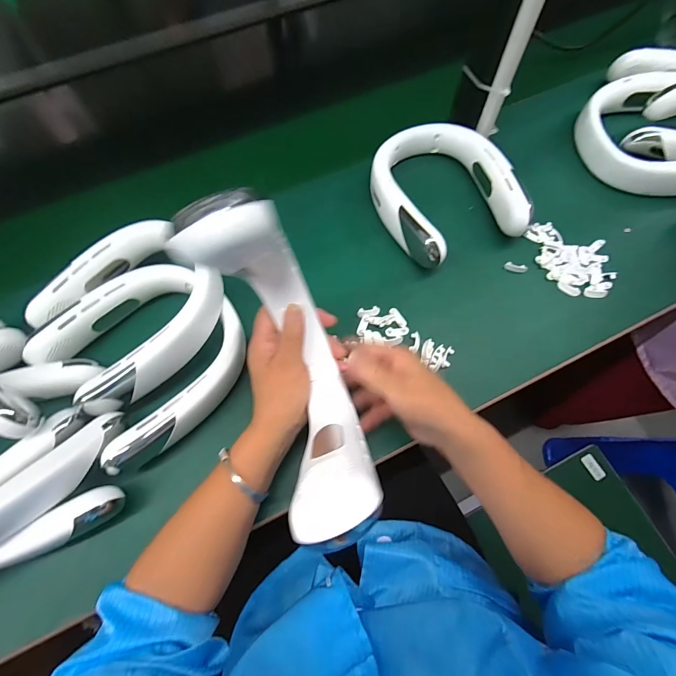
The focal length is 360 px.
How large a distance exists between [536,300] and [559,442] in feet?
2.766

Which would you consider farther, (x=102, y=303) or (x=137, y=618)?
(x=102, y=303)

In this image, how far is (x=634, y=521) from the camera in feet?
2.003

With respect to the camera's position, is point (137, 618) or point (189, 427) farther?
point (189, 427)

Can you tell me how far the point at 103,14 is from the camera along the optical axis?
1352 mm

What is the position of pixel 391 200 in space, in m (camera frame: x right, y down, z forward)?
(0.069, -0.175, 0.463)

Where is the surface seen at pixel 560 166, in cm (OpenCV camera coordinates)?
(34.5, -26.5, 56.3)

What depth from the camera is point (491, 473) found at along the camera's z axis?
1.067ft

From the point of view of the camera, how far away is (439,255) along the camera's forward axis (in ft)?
1.451

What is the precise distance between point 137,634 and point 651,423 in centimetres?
146.0

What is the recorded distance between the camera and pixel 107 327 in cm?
44.3

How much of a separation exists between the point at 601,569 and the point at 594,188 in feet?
1.651

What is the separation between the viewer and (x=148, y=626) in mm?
287

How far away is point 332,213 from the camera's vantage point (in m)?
0.493

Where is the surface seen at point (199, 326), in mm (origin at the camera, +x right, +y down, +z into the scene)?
(-150, -12, 395)

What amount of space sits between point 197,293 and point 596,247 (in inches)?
20.15

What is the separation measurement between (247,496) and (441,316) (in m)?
0.337

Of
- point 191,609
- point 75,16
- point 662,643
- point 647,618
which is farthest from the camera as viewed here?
point 75,16

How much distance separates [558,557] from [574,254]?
1.200 ft

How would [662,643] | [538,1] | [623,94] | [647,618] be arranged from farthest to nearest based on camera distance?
[623,94] → [538,1] → [647,618] → [662,643]

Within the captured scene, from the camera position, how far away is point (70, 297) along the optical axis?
42.8cm

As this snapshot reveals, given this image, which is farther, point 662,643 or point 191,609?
point 191,609

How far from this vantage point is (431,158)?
0.557 meters
